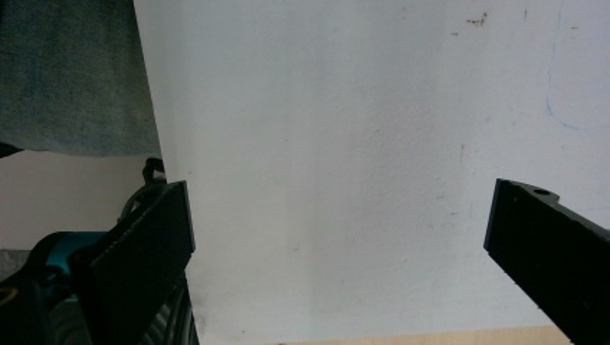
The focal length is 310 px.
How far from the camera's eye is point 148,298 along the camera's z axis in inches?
2.90

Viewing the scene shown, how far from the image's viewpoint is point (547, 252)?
0.247 ft

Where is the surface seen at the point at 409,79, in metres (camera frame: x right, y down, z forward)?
(0.078, -0.068, 0.231)

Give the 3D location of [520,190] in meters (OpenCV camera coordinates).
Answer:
(0.058, 0.005, 0.083)

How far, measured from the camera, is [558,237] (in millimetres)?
72

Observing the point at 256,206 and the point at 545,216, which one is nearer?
the point at 545,216

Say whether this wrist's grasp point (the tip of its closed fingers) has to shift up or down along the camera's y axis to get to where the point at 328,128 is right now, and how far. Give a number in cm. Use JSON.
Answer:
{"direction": "up", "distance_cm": 4.0}

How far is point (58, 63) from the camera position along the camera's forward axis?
0.301m

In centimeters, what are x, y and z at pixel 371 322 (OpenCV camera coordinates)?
(6.4, 14.3, 29.5)

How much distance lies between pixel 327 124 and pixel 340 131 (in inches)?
0.45

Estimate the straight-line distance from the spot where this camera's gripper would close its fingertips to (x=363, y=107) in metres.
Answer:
0.140

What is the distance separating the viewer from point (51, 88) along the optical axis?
0.309 m

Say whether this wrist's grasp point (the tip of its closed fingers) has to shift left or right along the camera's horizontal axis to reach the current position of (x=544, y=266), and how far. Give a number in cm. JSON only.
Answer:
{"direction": "right", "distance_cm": 5.0}

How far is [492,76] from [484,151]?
58mm

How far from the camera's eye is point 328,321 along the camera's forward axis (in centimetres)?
29.3

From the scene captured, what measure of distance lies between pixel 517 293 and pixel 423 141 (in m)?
0.180

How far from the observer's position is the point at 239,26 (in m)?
0.218

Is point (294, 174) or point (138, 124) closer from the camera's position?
point (294, 174)

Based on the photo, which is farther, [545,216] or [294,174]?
[294,174]

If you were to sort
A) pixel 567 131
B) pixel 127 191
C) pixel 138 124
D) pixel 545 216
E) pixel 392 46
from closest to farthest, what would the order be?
pixel 545 216, pixel 392 46, pixel 567 131, pixel 138 124, pixel 127 191

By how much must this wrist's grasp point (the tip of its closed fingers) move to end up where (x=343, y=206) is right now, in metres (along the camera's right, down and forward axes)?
(0.023, 0.022, 0.146)

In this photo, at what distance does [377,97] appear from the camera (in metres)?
0.234

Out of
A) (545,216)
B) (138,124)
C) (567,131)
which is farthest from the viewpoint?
(138,124)

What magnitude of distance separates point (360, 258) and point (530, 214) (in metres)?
0.204

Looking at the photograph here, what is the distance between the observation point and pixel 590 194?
0.864 feet

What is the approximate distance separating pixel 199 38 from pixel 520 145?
0.851ft

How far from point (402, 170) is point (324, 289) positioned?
12.7cm
